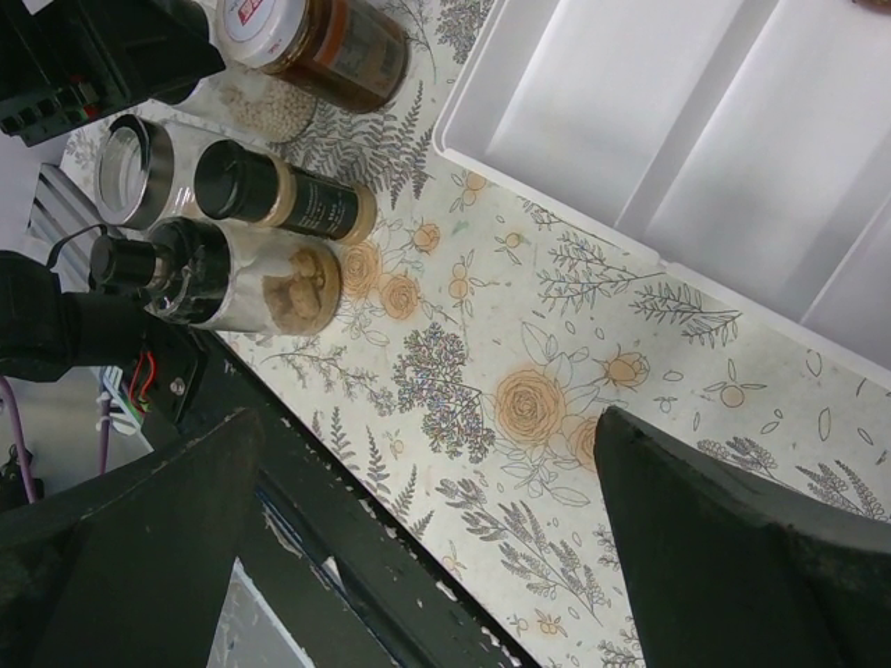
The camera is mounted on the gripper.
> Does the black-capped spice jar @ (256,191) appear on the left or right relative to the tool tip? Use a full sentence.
With respect to the fingers, the black-capped spice jar @ (256,191) is located on the left.
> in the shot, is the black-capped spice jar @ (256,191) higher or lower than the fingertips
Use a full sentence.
The black-capped spice jar @ (256,191) is higher in the shot.
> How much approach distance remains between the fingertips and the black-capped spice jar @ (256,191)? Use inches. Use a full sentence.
Measured along the approach axis, the fingertips are short of the black-capped spice jar @ (256,191) by 7 in.
